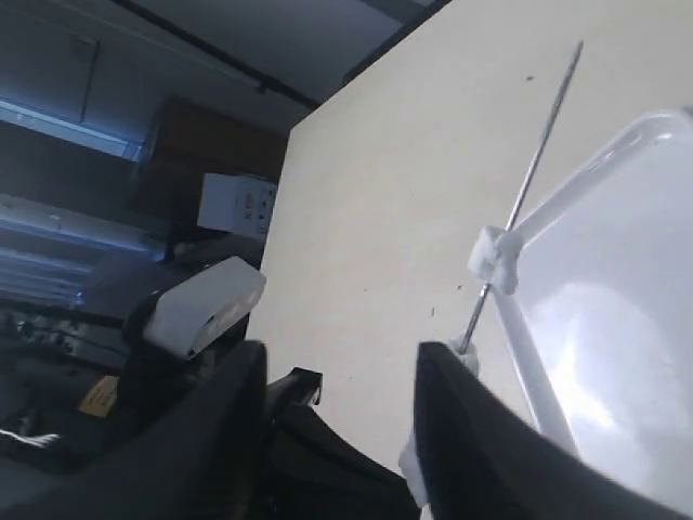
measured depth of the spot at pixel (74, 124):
2.47 metres
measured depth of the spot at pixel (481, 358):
0.45 metres
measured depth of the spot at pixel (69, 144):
2.56 metres
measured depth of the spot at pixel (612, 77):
0.42 metres
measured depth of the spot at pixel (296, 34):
1.47 metres
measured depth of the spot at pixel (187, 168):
2.03 metres
